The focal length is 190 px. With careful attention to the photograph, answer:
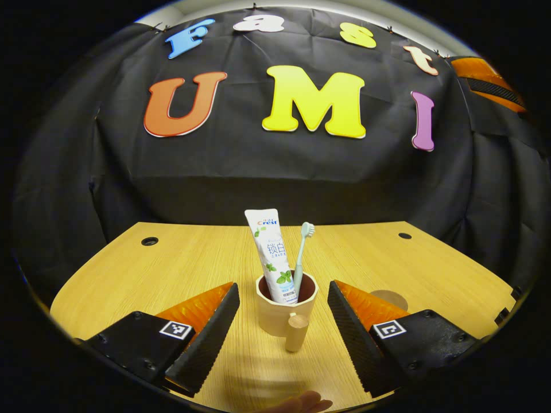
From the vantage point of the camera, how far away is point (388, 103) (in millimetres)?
462

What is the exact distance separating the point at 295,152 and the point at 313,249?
0.31 m

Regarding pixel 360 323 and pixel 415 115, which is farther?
pixel 415 115

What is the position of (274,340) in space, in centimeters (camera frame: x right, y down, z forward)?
(-0.5, 20.4, 18.4)

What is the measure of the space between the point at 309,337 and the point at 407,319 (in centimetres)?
19.0

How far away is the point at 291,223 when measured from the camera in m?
0.57

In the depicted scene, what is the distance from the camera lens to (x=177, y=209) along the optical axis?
0.55 m

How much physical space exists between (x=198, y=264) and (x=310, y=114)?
0.54 meters

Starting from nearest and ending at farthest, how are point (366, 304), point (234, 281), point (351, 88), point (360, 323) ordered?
point (360, 323) → point (366, 304) → point (234, 281) → point (351, 88)

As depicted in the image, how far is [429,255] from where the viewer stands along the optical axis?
1.195ft

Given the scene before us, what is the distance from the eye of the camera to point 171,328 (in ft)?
0.19

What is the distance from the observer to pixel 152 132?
474 mm

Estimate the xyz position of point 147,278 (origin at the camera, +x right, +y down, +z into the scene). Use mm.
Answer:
(-260, 159, 275)

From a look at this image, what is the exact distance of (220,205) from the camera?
54.8 centimetres

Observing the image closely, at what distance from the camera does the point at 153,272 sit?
0.30 meters

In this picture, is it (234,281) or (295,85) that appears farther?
(295,85)

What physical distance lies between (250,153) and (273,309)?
18.13 inches

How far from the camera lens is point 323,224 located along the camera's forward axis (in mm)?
579

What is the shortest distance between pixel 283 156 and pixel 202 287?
43.2 cm

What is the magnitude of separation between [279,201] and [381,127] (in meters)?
0.45

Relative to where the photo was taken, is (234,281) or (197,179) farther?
(197,179)

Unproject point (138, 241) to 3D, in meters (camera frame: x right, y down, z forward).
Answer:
(-0.393, 0.107, 0.408)

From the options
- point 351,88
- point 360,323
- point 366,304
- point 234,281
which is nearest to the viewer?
point 360,323
